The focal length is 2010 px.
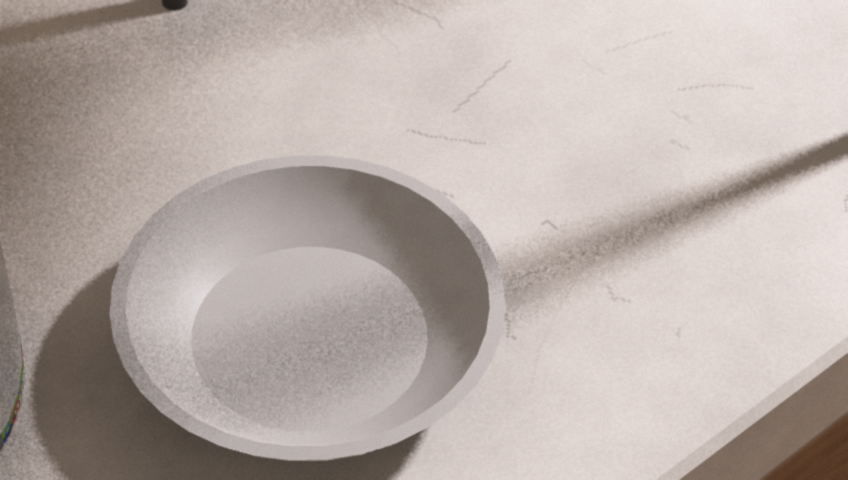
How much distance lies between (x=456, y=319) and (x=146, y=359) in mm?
60

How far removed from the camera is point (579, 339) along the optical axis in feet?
1.309

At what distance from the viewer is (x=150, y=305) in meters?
0.389

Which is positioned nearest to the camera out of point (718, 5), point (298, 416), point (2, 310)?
point (2, 310)

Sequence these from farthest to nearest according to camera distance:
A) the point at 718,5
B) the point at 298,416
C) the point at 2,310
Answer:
the point at 718,5 → the point at 298,416 → the point at 2,310

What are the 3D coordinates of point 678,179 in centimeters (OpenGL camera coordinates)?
(5.4, 1.3, -42.8)

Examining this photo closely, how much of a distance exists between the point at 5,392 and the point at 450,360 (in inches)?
3.28

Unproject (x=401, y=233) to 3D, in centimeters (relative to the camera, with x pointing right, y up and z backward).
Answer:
(-0.5, 0.1, -40.5)

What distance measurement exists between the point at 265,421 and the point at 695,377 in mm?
85

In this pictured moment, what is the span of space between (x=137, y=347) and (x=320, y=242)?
4.9 cm

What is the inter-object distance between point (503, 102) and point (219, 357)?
3.72 inches

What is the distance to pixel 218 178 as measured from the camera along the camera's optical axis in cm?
40.4

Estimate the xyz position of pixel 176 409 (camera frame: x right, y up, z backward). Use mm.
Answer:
(-45, -31, -366)

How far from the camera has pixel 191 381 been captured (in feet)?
1.255

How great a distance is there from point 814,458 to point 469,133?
115.3cm

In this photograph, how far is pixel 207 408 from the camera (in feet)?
1.237

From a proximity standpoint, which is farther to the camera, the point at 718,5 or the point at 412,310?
the point at 718,5

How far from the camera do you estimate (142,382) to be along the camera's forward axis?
0.370m

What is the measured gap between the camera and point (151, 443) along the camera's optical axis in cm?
38.0

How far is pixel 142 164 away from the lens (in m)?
0.427

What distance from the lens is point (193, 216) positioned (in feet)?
1.314
